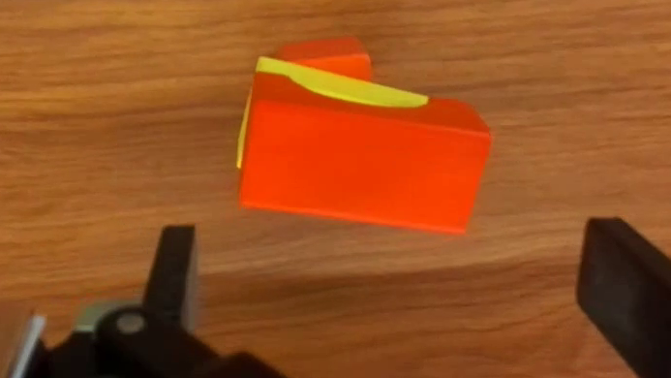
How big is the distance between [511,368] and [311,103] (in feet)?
0.625

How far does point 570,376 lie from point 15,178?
245 millimetres

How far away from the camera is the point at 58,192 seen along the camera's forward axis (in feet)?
0.882

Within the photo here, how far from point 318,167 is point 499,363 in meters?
0.177

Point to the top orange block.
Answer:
[363,159]

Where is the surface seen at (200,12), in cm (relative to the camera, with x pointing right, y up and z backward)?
(-4.8, 6.2, -24.6)

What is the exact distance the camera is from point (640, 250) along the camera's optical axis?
146 mm

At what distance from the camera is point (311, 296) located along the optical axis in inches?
11.59

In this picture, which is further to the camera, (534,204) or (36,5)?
(534,204)

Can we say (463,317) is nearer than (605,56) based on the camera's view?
No

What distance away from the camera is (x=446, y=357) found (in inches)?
12.21

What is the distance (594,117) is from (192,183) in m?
0.153

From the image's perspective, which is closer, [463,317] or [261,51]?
[261,51]

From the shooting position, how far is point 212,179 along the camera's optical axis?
0.271m

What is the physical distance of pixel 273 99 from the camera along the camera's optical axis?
0.563ft

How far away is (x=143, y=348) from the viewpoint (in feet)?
0.349

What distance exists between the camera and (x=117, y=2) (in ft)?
0.795

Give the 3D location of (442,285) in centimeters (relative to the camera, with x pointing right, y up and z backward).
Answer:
(4.3, -3.9, -29.6)
